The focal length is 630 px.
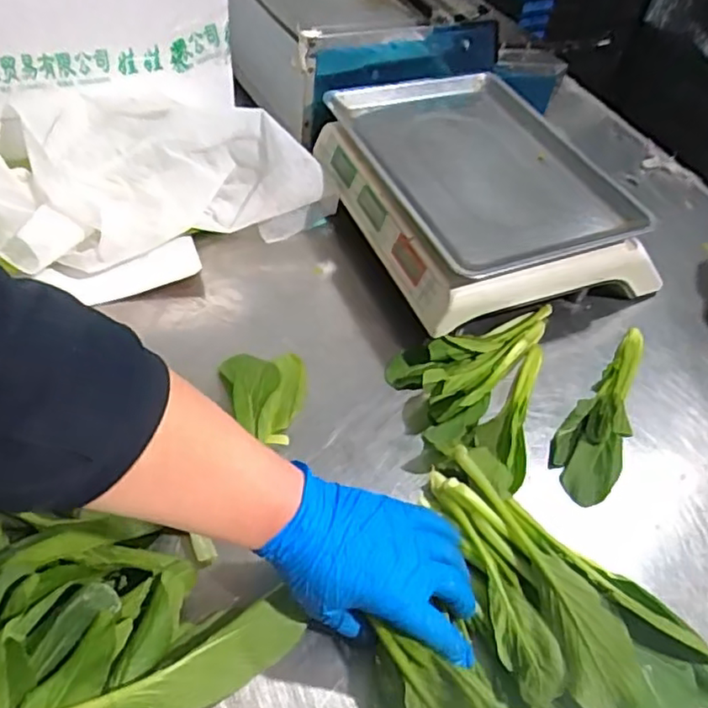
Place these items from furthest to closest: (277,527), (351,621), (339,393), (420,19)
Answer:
(420,19)
(339,393)
(351,621)
(277,527)

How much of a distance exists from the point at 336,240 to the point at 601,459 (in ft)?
1.27

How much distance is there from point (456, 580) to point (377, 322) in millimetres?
309

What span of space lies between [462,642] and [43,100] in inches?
25.58

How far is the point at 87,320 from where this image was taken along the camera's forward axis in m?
0.30

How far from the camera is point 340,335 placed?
664mm

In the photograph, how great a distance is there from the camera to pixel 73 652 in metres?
0.41

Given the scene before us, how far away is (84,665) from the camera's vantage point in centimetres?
40.0

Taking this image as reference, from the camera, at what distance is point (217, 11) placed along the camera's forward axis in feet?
2.26

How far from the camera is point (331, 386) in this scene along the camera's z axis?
2.032 ft

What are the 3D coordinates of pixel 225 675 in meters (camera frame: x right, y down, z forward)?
(-0.086, 0.217, 0.425)

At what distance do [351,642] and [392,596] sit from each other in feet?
0.24

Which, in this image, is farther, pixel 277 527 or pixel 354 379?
pixel 354 379

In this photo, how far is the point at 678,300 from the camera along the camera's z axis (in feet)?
2.47

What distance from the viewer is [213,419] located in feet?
1.19

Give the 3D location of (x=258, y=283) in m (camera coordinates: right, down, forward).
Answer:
(-0.106, -0.078, 0.699)

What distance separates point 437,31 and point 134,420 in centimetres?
68.4

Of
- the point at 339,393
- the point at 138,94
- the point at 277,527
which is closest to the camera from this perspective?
the point at 277,527

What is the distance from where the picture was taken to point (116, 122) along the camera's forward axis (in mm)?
693

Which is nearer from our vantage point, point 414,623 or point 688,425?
point 414,623

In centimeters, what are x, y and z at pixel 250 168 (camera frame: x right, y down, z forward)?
(-12.0, -21.4, 73.0)

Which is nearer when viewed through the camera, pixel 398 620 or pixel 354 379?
pixel 398 620
